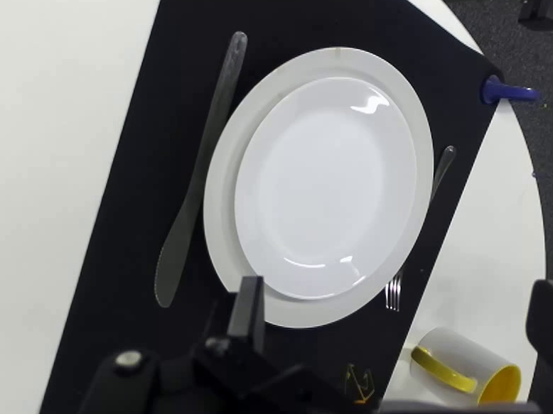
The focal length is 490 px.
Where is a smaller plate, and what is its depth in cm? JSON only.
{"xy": [326, 179], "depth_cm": 42.2}
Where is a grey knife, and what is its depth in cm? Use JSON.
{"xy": [172, 258], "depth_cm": 37.4}
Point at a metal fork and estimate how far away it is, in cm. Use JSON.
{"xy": [393, 287], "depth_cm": 52.5}
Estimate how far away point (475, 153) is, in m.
0.542
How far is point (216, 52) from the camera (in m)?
0.348
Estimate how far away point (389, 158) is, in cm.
44.7
